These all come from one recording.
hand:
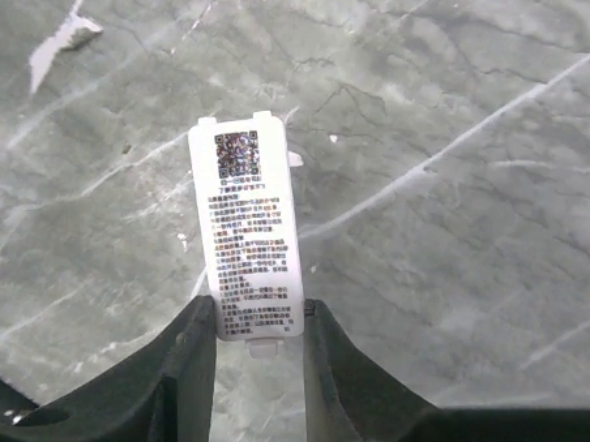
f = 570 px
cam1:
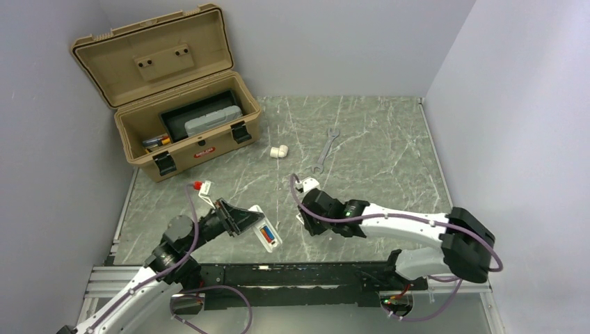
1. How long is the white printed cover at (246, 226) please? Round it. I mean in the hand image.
0.06 m
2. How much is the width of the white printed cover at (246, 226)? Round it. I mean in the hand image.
0.02 m
